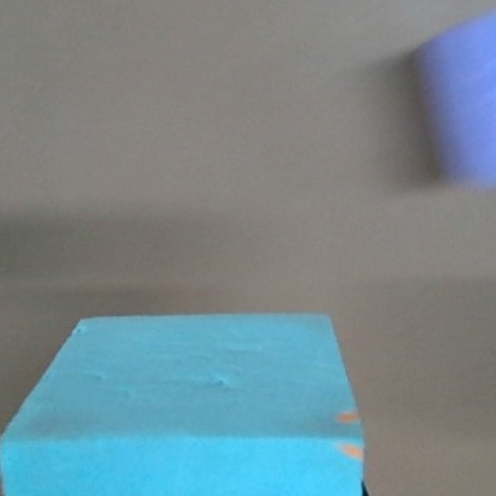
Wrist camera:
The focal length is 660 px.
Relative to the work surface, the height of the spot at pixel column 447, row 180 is 0.0 cm.
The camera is 30.0 cm above the work surface.
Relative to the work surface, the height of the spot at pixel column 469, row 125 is 5.3 cm.
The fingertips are 14.8 cm off the work surface.
